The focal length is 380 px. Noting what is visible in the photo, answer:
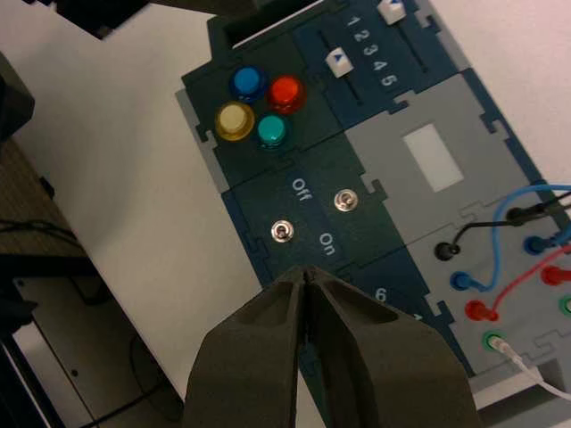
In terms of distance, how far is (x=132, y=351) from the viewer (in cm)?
60.9

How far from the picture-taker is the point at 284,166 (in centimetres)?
29.7

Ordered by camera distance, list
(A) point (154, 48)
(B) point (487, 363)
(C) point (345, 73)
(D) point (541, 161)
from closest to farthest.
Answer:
(B) point (487, 363)
(C) point (345, 73)
(D) point (541, 161)
(A) point (154, 48)

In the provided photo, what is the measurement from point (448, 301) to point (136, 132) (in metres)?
0.351

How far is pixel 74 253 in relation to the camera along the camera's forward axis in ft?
2.285

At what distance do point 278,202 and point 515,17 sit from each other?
1.018ft

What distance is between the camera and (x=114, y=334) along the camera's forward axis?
602mm

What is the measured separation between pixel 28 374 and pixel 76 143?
0.823 feet

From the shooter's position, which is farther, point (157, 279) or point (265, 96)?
point (157, 279)

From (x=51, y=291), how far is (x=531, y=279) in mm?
594

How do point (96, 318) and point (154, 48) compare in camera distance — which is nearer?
point (154, 48)

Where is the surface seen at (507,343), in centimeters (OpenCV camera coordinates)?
(14.0, 8.2, 23.8)

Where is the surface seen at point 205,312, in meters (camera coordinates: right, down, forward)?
(-0.079, 0.097, 0.372)

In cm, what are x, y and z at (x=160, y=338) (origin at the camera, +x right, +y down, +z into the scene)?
(-12.5, 12.4, 37.5)

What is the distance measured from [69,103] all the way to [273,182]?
0.299m

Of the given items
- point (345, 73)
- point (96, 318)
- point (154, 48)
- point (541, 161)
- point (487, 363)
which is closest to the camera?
point (487, 363)

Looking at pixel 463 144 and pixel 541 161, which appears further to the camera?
pixel 541 161

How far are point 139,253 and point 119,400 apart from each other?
252 mm

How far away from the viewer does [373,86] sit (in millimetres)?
296

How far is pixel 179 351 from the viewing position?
0.371 m

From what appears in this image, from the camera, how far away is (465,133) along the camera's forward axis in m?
0.282

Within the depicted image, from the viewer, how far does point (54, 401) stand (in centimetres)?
41.9

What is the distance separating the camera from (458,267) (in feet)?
0.882
